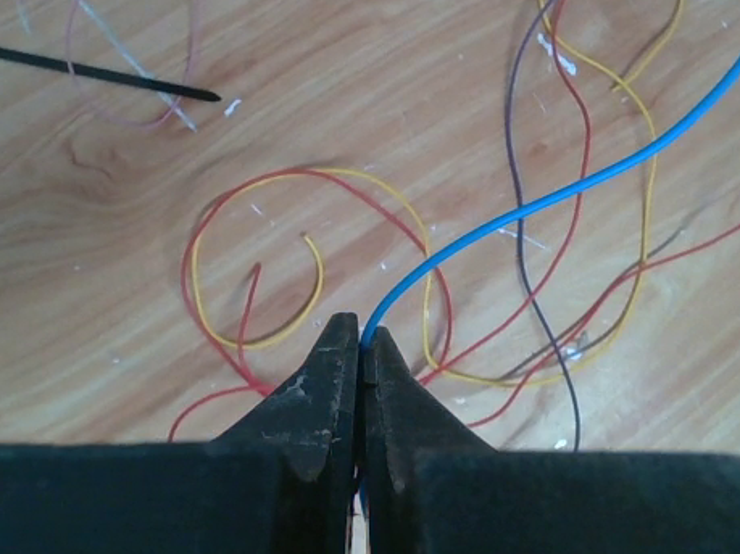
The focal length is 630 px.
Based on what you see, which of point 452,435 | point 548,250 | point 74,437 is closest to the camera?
point 452,435

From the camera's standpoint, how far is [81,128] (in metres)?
0.266

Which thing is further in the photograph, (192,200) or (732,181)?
(732,181)

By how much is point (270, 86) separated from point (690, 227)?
0.711 feet

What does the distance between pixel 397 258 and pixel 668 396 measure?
15.2cm

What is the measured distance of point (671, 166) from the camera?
312 millimetres

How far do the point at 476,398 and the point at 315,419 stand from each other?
220 mm

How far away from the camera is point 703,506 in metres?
0.032

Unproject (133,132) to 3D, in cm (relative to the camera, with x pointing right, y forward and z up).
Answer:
(-10.3, 26.9, 6.3)

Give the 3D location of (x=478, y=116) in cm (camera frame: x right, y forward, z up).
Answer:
(5.1, 29.5, 7.6)

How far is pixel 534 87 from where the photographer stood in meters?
0.300

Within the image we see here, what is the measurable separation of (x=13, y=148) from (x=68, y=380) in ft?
0.332

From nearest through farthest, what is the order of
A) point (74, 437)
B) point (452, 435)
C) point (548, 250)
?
point (452, 435) → point (74, 437) → point (548, 250)

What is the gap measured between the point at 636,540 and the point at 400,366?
0.267 ft

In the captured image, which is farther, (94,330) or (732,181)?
(732,181)

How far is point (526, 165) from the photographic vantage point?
0.981 ft

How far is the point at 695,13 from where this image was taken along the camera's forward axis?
313 mm

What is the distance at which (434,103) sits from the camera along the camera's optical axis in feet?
0.956

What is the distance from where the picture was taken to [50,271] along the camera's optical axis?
0.265 m

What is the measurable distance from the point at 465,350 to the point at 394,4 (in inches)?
6.47

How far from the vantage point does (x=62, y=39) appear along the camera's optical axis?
26.4 centimetres

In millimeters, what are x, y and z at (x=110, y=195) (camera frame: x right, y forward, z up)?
(-112, 268, 35)
